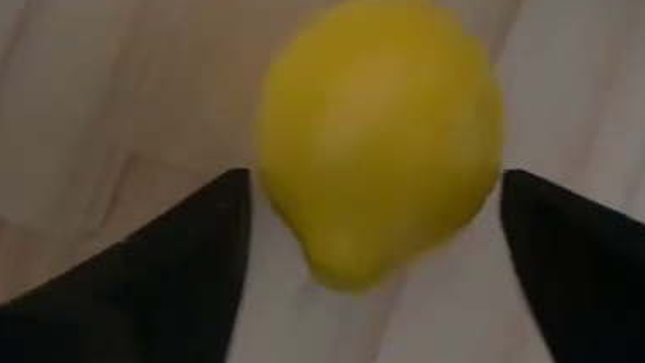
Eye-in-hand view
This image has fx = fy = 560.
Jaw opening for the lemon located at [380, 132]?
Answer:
Approximately 49 mm
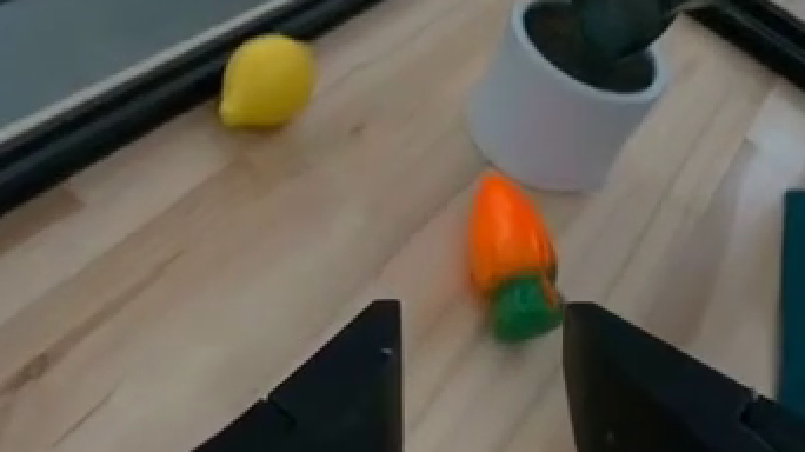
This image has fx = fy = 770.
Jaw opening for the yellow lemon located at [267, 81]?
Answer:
Approximately 45 mm
